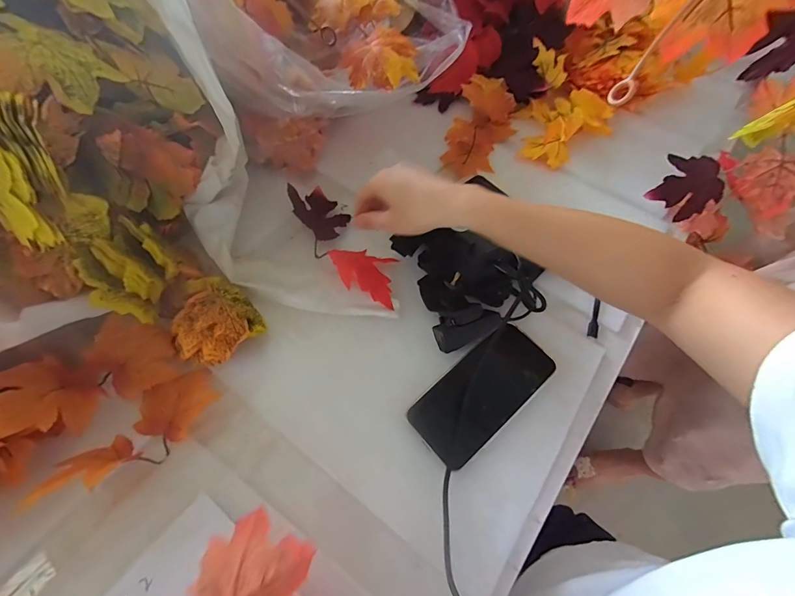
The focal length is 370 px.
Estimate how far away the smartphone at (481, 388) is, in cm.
37.8
